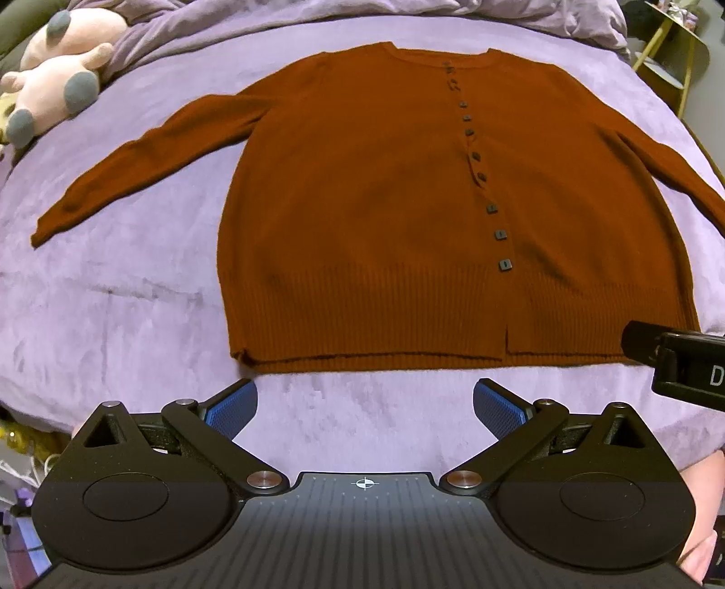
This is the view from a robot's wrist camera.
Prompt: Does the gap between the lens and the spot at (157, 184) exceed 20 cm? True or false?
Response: True

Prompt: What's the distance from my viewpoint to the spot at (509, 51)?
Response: 45.9 cm

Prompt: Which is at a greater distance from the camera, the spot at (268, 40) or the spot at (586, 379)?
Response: The spot at (268, 40)

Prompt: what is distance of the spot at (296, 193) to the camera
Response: 28.6 cm

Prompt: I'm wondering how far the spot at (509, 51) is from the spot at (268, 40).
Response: 46.9 cm

